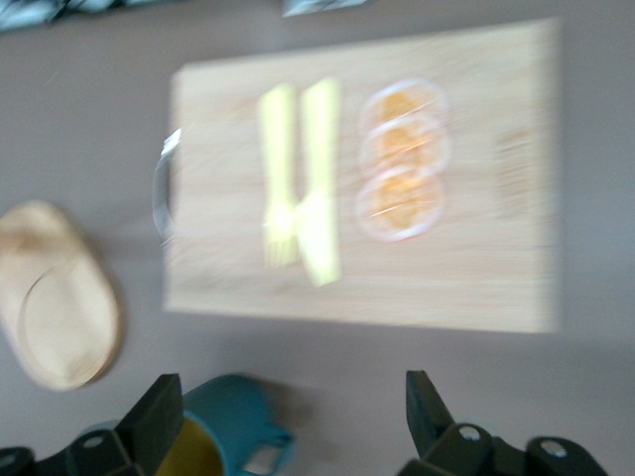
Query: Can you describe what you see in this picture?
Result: A blurry view of a grey surface with a light wooden board holding a pale yellow fork and knife and three round orange-and-white pieces, with a wooden dish to the left and a blue mug near my black gripper fingers.
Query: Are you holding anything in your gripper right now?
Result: No, my gripper fingers are open with nothing held between them.
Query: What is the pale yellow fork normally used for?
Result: Picking up and eating food
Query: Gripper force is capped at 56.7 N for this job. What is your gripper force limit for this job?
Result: 56.7 N
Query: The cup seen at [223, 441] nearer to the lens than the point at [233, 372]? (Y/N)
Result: Y.
